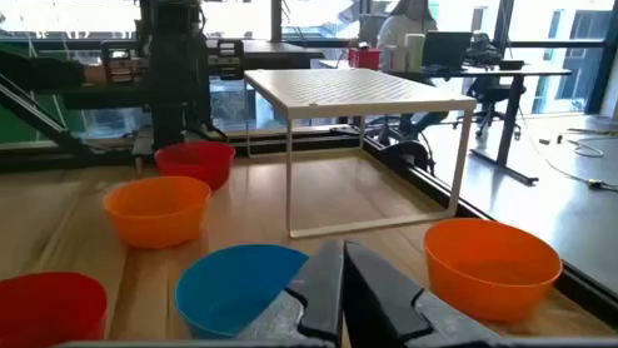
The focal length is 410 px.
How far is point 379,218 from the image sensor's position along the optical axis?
1.751 feet

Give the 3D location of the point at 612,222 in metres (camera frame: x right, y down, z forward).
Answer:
(1.608, 0.256, 2.183)

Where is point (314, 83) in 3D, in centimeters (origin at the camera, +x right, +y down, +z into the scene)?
(0.8, -12.2, 56.5)

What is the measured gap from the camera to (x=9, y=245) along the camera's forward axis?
0.455 meters

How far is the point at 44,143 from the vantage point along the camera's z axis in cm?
75.2

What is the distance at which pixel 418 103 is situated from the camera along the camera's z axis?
465 mm

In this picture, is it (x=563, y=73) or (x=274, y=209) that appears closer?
(x=274, y=209)

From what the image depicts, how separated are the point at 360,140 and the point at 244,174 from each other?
255mm

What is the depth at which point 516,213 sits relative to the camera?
227.1 cm

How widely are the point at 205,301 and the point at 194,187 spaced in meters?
0.199

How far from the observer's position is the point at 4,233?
482 mm

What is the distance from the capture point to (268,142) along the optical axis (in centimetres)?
79.5

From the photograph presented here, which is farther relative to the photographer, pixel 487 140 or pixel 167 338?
pixel 487 140

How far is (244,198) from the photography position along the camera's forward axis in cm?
58.8

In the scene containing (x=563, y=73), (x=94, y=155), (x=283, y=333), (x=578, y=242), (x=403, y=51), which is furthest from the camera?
(x=563, y=73)

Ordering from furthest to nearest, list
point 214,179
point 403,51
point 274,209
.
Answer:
point 403,51
point 214,179
point 274,209

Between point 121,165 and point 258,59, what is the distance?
2.143ft

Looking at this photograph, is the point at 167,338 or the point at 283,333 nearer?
the point at 283,333

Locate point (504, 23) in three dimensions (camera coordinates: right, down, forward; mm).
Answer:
(1734, -1334, 3715)

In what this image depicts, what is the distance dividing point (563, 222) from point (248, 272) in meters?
2.287

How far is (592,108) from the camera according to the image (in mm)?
4200

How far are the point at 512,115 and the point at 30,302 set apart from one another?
317.9cm

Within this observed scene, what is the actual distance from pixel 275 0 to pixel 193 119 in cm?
211.2
